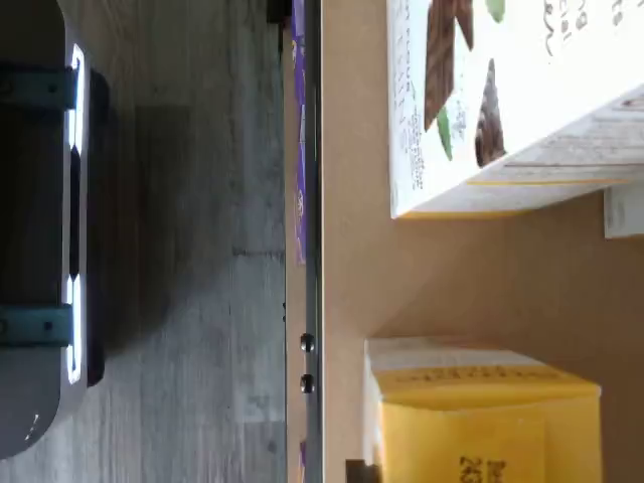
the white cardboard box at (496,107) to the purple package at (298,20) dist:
0.637m
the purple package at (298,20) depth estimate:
0.717m
